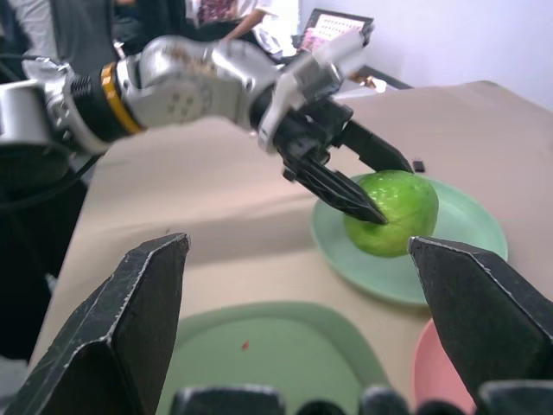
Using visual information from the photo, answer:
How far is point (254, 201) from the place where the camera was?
0.428m

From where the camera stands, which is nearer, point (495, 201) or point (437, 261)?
point (437, 261)

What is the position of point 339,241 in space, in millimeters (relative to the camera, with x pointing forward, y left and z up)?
(337, -65, -34)

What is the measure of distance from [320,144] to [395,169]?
85mm

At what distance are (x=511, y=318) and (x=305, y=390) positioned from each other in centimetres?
21.4

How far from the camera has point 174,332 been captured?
0.277ft

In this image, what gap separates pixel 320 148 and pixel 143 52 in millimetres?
166

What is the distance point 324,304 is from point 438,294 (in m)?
0.223

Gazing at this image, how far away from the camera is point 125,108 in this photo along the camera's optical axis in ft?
0.921

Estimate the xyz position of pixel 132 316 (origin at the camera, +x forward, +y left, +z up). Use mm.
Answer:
(64, 26, -20)

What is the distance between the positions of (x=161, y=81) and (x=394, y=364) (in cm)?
28.5

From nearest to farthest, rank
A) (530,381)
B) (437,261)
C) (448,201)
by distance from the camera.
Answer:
(530,381) < (437,261) < (448,201)

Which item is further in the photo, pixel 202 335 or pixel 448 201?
pixel 448 201

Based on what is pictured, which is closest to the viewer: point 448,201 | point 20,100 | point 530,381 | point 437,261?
point 530,381

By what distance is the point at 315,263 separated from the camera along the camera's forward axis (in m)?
0.335

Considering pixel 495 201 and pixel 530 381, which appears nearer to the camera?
pixel 530 381

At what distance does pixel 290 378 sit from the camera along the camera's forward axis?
0.253m

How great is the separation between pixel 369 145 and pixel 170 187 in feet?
0.896

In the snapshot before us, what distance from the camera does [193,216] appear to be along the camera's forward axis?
41.1cm

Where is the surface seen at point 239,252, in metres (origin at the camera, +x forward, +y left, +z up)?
(0.356, 0.034, -0.047)

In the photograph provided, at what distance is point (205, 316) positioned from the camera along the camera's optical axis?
0.295 meters

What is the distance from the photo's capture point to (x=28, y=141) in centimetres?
26.3

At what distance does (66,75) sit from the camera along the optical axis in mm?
284
